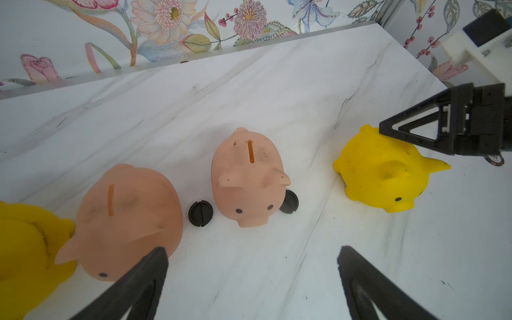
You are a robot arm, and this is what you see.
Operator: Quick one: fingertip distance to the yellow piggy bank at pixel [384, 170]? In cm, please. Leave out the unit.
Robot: 21.5
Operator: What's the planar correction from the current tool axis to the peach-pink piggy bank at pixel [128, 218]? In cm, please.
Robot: left by 11.8; down by 3.8
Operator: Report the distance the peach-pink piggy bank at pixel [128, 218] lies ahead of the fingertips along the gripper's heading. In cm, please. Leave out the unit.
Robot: 6.4
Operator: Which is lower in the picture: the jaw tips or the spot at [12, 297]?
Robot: the spot at [12, 297]
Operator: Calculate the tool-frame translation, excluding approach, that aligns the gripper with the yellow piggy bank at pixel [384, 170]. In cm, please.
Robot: right by 16.6; down by 3.0
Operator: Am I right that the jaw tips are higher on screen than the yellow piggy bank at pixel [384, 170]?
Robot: no
